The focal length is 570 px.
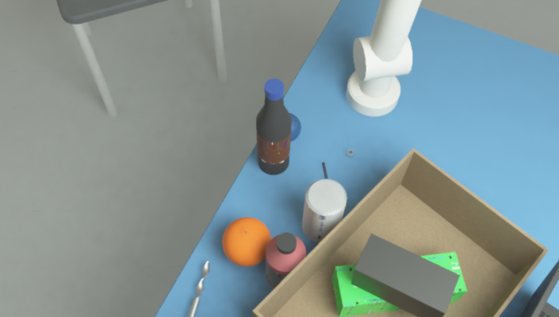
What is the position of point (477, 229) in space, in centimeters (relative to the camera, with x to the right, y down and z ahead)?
(33.6, 12.0, 97.0)

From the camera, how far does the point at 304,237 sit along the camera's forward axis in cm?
100.8

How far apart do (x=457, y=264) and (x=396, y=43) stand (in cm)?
37.8

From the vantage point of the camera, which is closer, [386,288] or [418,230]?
[386,288]

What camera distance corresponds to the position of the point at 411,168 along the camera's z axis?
0.998 meters

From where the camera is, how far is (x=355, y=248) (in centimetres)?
99.6

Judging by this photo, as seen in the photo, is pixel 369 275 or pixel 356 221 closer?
pixel 369 275

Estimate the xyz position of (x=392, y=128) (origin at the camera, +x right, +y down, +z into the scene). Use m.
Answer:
(0.222, -0.059, 1.126)

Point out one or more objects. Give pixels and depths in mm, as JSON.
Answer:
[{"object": "can", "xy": [323, 208], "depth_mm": 902}, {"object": "bottle", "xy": [283, 257], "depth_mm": 863}, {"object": "block", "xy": [404, 280], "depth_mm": 823}]

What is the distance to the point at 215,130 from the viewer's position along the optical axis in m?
1.870

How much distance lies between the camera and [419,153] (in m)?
0.957

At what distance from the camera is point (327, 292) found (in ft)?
3.135

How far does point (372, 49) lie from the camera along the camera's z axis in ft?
3.325

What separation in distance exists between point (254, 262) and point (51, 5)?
63.82 inches

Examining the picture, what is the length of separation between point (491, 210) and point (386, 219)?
0.188 m

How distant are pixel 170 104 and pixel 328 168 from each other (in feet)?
3.203

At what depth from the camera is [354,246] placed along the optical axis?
0.997 m
